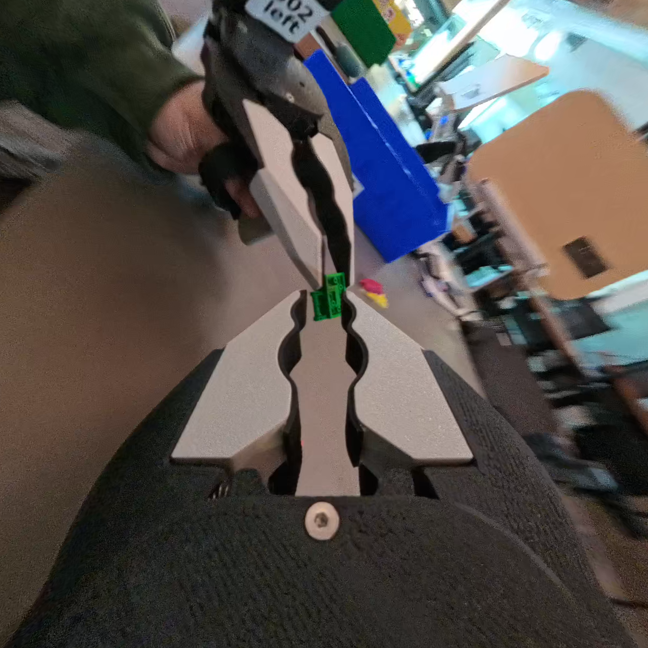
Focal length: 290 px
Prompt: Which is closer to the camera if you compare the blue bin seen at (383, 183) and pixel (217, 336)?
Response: Pixel (217, 336)

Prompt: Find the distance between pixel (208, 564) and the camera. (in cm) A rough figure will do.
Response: 5 centimeters

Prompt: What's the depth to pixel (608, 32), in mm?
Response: 3361 millimeters

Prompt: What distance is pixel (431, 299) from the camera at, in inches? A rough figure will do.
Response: 21 inches

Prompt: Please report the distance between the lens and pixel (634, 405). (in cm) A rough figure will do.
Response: 121 centimeters

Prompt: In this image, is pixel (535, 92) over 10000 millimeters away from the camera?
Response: No

